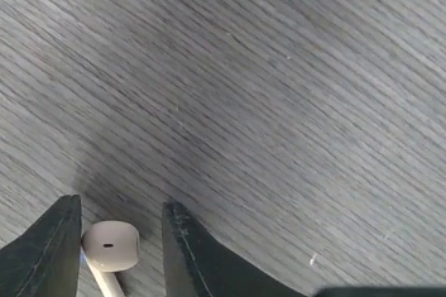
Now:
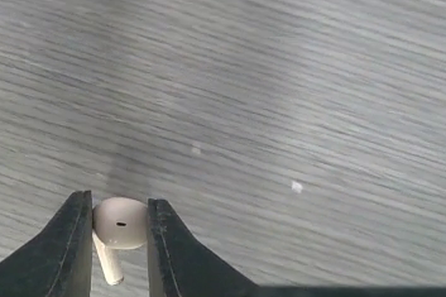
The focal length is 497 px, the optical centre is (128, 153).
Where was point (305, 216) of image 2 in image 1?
out of view
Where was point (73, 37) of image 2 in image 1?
[232, 110]
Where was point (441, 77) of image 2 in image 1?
out of view
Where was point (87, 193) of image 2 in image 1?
moved
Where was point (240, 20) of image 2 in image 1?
[410, 153]
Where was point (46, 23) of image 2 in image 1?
[208, 87]
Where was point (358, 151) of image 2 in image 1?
out of view
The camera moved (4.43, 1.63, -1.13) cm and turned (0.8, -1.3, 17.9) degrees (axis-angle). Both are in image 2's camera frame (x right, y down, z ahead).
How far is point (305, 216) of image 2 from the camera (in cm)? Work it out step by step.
In image 1: out of view, so can't triangulate
Estimated depth ~ 16.1 cm
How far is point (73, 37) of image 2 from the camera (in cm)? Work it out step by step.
In image 1: (232, 110)
Lens distortion: small
Corrected for the turn = (232, 110) rotated by (-0.8, 1.3, -17.9) degrees = (226, 85)
Disparity in x = 226 - 73 = 153 px
Pixels from centre = 226 - 128 = 98 px
Depth = (focal length * move right - pixels from centre * move ahead) / disparity = (497 * 4.43 - 98 * (-1.13)) / 153 = (2201.71 - (-110.74)) / 153 = 2312.45 / 153 = 15.1 cm
